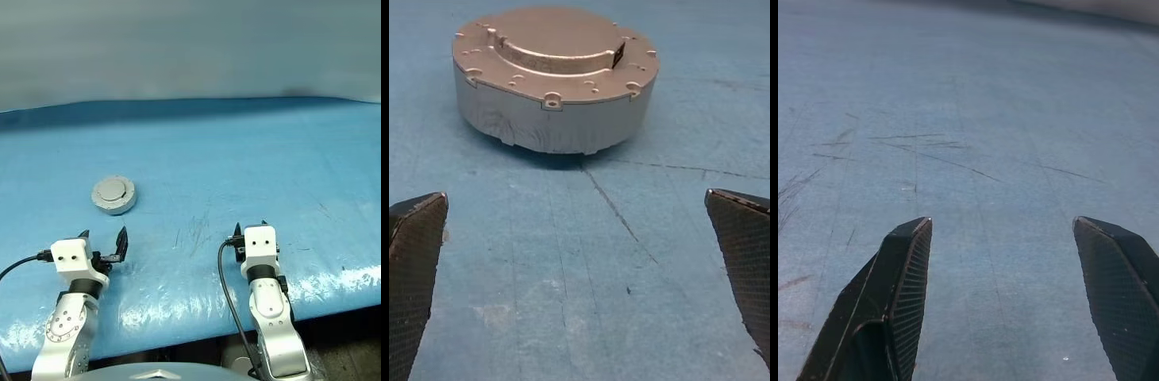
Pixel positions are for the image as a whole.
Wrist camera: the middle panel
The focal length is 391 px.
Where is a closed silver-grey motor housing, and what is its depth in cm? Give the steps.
Pixel: (555, 83)
Edge pixels: (455, 77), (653, 83)
Size in the image = √((653 - 455)² + (83 - 77)²) = 198 px
Real size ≈ 10.9 cm
Distance = focal length · real size / size in the image = 391 · 10.9 / 198 = 21.5 cm
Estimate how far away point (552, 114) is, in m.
0.199
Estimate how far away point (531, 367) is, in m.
0.148
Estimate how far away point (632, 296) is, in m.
0.171
